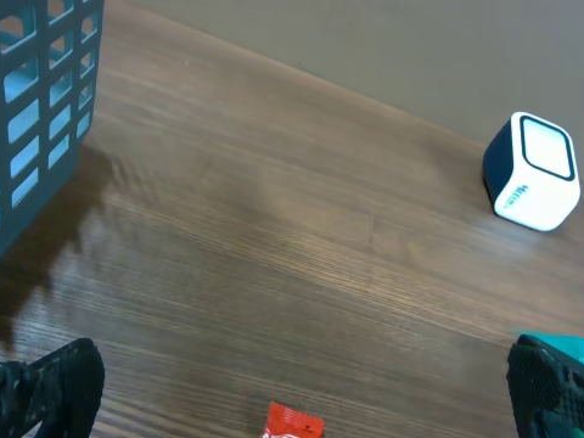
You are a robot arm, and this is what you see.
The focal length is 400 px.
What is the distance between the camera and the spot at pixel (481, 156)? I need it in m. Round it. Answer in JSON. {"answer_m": 0.56}
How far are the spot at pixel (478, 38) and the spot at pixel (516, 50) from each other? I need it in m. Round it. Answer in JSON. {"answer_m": 0.05}
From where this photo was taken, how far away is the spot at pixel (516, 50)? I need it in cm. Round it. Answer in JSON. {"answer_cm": 51}
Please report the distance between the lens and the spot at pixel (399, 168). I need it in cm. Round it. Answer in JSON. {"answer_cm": 47}
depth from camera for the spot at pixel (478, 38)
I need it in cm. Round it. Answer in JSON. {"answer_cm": 51}
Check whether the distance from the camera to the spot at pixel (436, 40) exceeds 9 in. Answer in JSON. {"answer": true}
